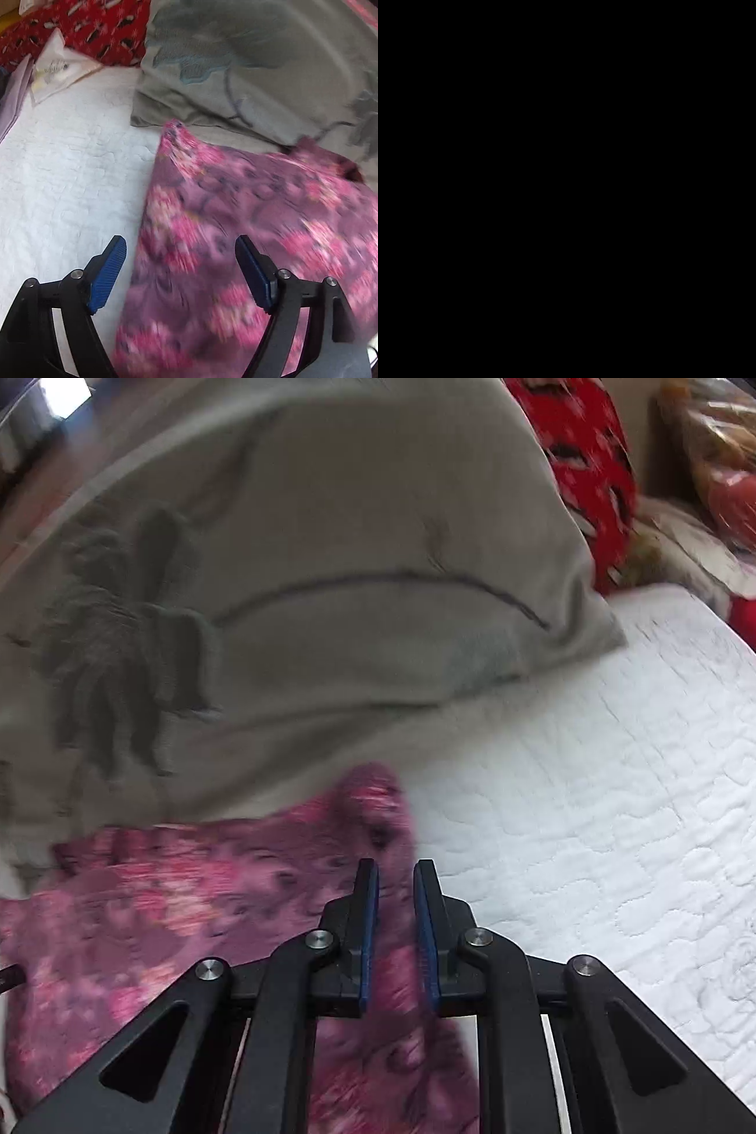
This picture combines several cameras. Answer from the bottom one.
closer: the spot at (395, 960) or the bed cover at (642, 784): the spot at (395, 960)
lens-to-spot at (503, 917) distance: 12.9cm
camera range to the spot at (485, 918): 13.1cm
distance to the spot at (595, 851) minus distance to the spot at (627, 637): -6.7cm
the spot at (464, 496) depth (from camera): 13.2cm
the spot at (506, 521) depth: 14.2cm
